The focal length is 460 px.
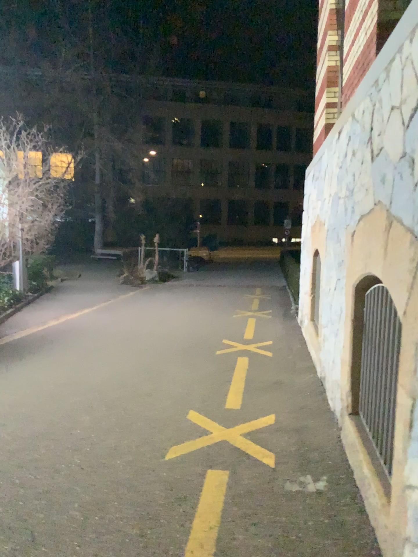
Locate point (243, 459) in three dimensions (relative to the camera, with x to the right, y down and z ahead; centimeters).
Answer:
(26, 136, 334)

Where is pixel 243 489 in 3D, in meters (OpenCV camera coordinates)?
(0.23, 1.39, 2.94)

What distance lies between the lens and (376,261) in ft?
8.23

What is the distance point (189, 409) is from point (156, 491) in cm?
143

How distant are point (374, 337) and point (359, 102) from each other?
5.47ft

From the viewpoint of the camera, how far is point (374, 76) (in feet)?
8.20

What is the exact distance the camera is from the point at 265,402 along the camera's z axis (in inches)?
176

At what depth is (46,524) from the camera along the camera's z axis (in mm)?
2600

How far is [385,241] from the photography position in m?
2.46

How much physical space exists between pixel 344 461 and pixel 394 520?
147 cm

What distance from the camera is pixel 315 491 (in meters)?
2.92

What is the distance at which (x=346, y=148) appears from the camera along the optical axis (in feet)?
12.0

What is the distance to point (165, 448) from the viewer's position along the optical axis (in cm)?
354

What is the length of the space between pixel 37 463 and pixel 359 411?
2.30m

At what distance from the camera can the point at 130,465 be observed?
10.7 feet

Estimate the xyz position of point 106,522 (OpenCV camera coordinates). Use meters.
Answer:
(-0.58, 1.43, 2.63)
